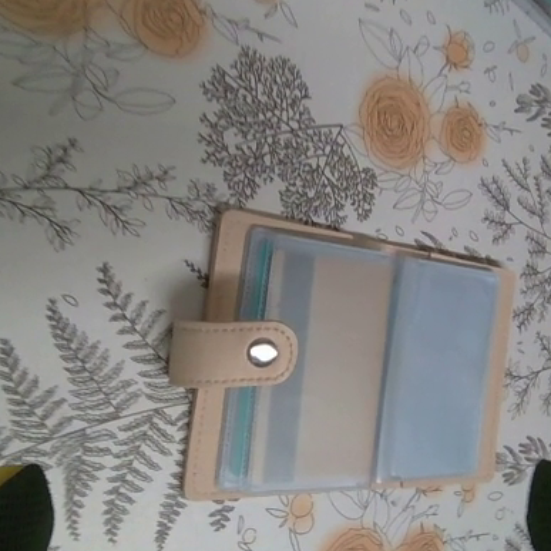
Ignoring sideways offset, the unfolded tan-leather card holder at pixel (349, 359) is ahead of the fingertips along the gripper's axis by 11.6 centimetres.
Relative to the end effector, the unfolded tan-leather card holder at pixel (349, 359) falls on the right.
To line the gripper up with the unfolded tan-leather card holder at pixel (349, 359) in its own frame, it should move 2.6 centimetres right and 5.0 centimetres down.
